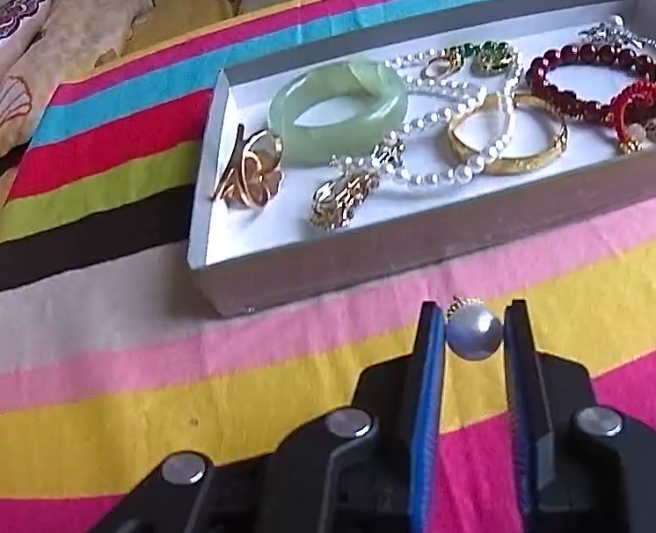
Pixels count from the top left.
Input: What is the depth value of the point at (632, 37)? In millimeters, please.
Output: 258 mm
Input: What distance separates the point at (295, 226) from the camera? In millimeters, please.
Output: 251 mm
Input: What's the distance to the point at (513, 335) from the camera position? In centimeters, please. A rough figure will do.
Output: 10 cm
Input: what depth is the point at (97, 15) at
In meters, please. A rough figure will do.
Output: 0.90 m
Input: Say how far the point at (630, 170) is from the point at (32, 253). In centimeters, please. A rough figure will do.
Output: 33 cm
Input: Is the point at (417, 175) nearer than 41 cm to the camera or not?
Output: Yes
